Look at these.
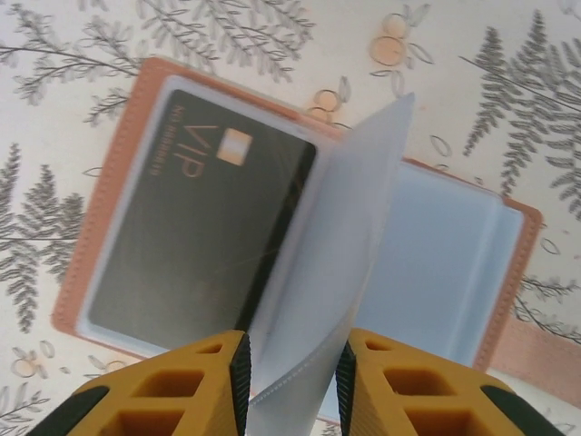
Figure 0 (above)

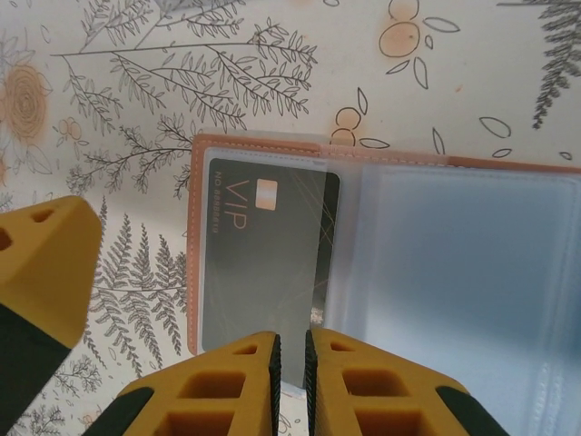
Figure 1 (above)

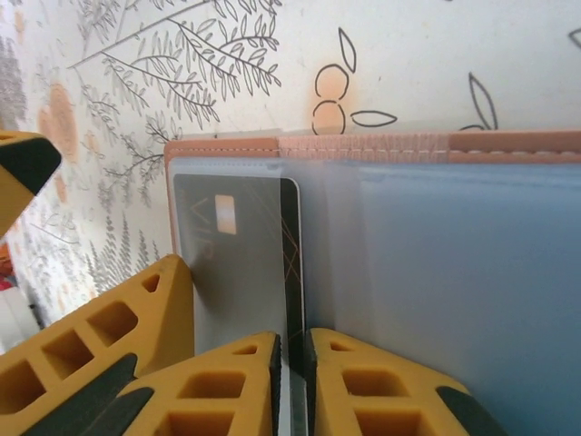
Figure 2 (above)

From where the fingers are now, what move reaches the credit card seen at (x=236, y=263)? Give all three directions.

It's 1.7 centimeters left, 1.3 centimeters up and 2.0 centimeters forward.

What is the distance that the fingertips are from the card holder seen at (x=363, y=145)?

Around 5.5 centimeters, I'd say.

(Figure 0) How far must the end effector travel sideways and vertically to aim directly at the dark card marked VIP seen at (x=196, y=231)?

Correction is 3.3 centimeters left and 1.3 centimeters up.

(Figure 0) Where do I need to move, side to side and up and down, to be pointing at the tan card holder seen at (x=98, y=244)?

That's 6.9 centimeters left and 0.8 centimeters up.

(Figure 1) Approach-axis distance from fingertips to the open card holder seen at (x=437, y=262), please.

2.4 centimeters along the approach axis.

